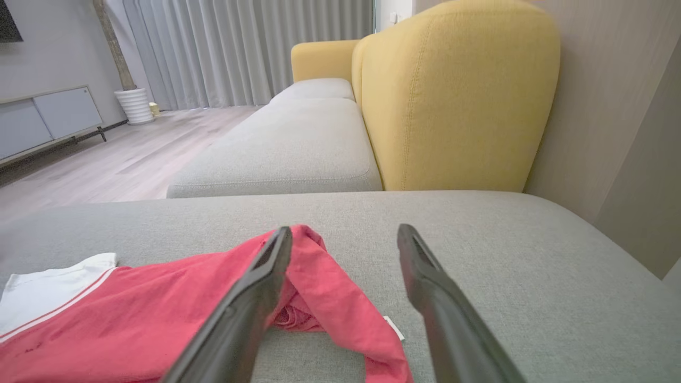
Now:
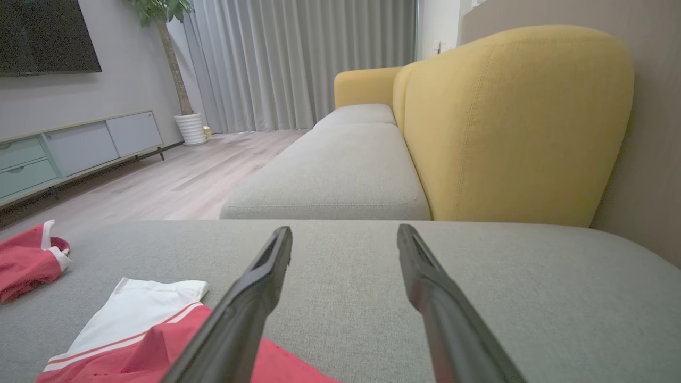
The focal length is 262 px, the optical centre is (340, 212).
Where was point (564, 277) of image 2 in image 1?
[488, 234]
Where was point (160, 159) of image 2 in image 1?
[102, 141]
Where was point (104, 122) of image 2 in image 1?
[31, 100]
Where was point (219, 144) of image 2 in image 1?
[169, 122]
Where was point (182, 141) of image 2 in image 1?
[125, 120]
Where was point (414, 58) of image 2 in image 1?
[372, 31]
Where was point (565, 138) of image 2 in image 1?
[498, 109]
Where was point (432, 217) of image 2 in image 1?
[383, 188]
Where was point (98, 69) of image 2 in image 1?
[18, 38]
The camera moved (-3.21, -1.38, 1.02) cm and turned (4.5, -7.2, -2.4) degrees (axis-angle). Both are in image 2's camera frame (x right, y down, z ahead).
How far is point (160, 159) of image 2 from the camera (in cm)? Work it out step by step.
Same point in image 1: (102, 141)
Lens distortion: too large to triangulate
Estimated depth ≈ 274.8 cm
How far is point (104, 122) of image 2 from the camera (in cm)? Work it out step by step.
Same point in image 1: (31, 100)
Lens distortion: too large to triangulate
Estimated depth ≈ 207.5 cm
